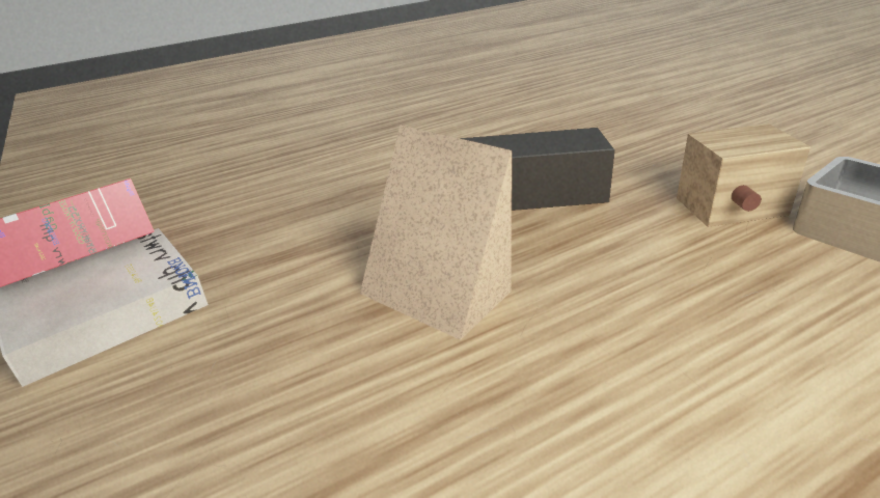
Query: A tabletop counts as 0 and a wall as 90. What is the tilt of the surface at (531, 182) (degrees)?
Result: 90
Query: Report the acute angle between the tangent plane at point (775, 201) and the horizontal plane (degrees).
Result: 90
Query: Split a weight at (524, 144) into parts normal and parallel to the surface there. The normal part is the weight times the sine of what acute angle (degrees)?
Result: 90
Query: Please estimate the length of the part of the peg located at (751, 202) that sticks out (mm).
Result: 14
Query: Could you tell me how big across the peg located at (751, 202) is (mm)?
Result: 14
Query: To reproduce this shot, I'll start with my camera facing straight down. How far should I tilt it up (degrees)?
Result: 57
